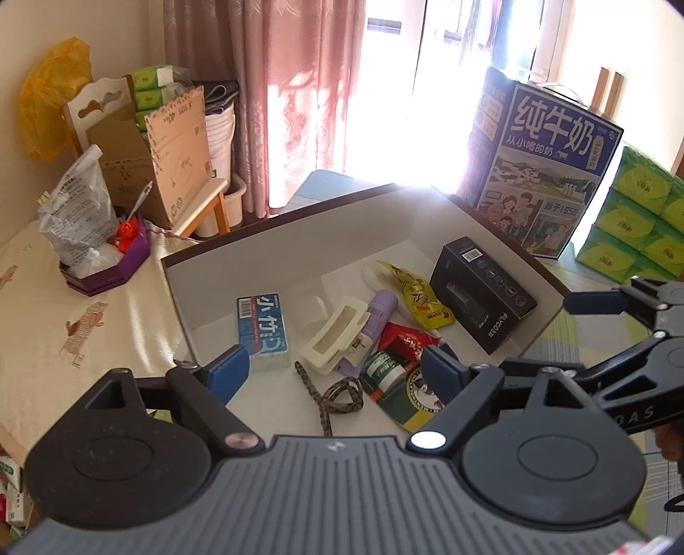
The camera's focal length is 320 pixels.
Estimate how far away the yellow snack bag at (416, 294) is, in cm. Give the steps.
True size ≈ 9.5 cm
Edge pixels: (394, 266), (442, 325)
Size in pixels = sqrt((442 - 394)^2 + (325 - 266)^2) = 76 px
Depth = focal length * true size / size in pixels = 320 * 9.5 / 76 = 40.0 cm
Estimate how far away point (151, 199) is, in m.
0.885
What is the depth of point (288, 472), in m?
0.051
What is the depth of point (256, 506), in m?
0.042
